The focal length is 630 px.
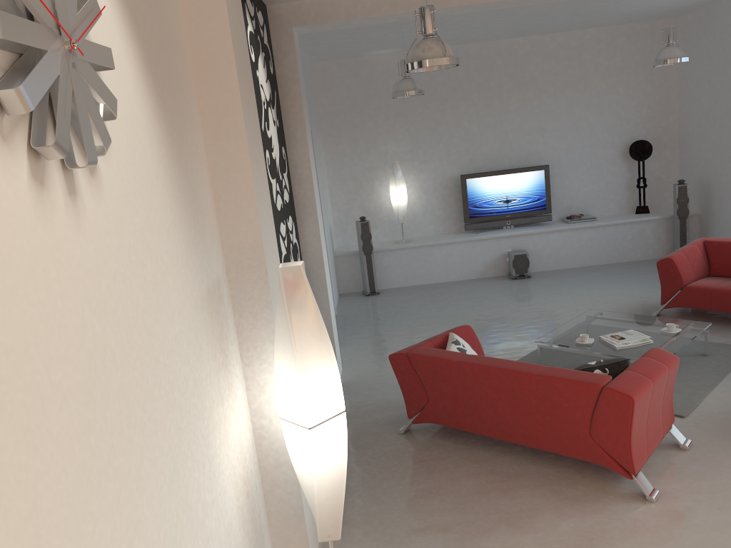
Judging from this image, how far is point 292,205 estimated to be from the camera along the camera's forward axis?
5675 millimetres

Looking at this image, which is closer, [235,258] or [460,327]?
[235,258]

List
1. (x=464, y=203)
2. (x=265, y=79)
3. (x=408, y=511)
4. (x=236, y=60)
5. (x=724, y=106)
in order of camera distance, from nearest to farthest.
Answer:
(x=236, y=60), (x=408, y=511), (x=265, y=79), (x=724, y=106), (x=464, y=203)

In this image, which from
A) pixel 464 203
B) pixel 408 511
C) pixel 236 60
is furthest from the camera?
pixel 464 203

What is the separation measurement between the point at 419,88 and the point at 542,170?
330 centimetres

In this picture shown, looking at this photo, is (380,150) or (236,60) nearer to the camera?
(236,60)

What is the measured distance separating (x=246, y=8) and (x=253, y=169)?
2025mm

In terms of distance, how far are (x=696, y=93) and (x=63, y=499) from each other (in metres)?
9.96

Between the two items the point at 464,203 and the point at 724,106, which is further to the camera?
the point at 464,203

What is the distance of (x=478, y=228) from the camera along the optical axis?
9920 mm

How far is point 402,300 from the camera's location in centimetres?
895

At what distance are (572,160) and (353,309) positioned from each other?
4.25 metres

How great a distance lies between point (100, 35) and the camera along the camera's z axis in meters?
1.91

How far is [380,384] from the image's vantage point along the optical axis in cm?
602

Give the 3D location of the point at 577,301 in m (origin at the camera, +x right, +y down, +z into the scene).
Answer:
(2.65, 0.34, 7.91)

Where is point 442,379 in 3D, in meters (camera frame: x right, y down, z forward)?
(0.54, 0.74, 4.47)

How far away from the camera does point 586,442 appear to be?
391cm

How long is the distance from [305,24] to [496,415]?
3.63m

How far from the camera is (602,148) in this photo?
9.88 m

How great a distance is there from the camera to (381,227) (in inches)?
401

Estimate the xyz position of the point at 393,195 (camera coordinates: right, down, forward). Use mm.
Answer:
(433, -1200, 9722)

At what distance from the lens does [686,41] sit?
30.4 ft

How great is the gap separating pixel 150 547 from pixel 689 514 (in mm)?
3065
